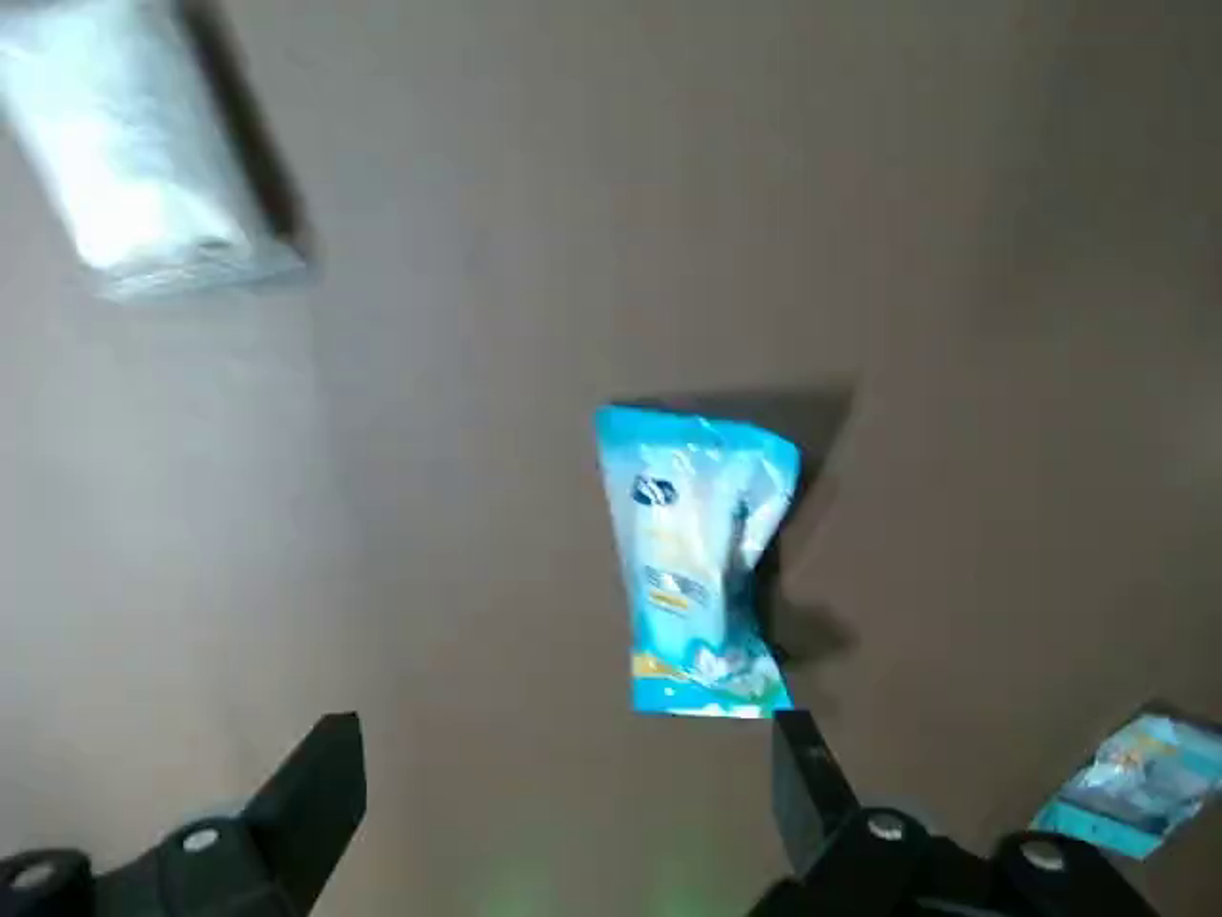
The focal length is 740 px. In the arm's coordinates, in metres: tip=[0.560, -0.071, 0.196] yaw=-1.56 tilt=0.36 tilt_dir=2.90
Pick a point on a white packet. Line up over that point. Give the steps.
White packet: at (107, 100)
Spot straight below the gripper: (637, 386)
Offset right in the picture: about -0.199 m
Offset up in the picture: about 0.118 m
Picture right, in the arm's axes = (cos(yaw), sin(yaw)) = (cos(-1.56), sin(-1.56)) = (0.011, -1.000)
Picture up, in the arm's axes = (-sin(yaw), cos(yaw)) = (1.000, 0.011)
Move = offset right * picture right + offset up * picture up = -0.199 * (0.011, -1.000) + 0.118 * (1.000, 0.011) = (0.116, 0.200) m
Target = tip + move = (0.560, -0.071) + (0.116, 0.200) = (0.676, 0.129) m
Length of the move = sqrt(0.116^2 + 0.200^2) = 0.231 m
Already lined up (within 0.02 m)? 0.231 >= 0.02, so no
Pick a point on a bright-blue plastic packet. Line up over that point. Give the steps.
Bright-blue plastic packet: at (697, 486)
Spot straight below the gripper: (637, 386)
Offset right in the picture: about 0.030 m
Offset up in the picture: about -0.043 m
Picture right, in the arm's axes = (cos(yaw), sin(yaw)) = (cos(-1.56), sin(-1.56)) = (0.011, -1.000)
Picture up, in the arm's axes = (-sin(yaw), cos(yaw)) = (1.000, 0.011)
Move = offset right * picture right + offset up * picture up = 0.030 * (0.011, -1.000) + (-0.043) * (1.000, 0.011) = (-0.043, -0.030) m
Target = tip + move = (0.560, -0.071) + (-0.043, -0.030) = (0.517, -0.101) m
Length of the move = sqrt((-0.043)^2 + (-0.030)^2) = 0.052 m
Already lined up (within 0.02 m)? 0.052 >= 0.02, so no
